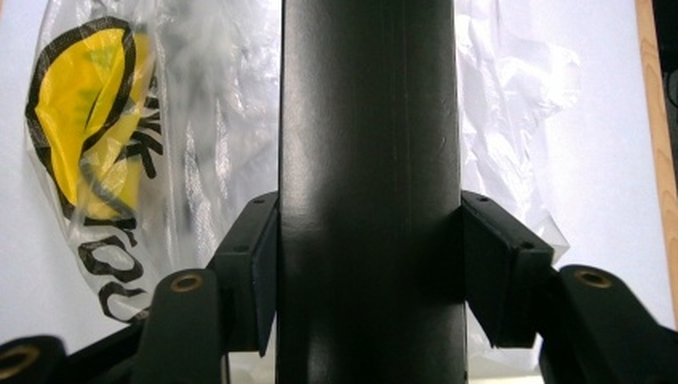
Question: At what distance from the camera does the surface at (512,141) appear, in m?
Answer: Looks like 0.228 m.

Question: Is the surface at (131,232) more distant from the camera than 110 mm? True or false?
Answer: True

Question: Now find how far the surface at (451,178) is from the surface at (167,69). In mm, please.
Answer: Best guess: 160 mm.

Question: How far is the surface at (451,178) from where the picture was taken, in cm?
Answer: I'd estimate 9.2 cm.

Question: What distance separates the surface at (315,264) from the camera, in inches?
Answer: 3.4 in from the camera.

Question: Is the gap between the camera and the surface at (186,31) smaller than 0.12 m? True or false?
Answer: False

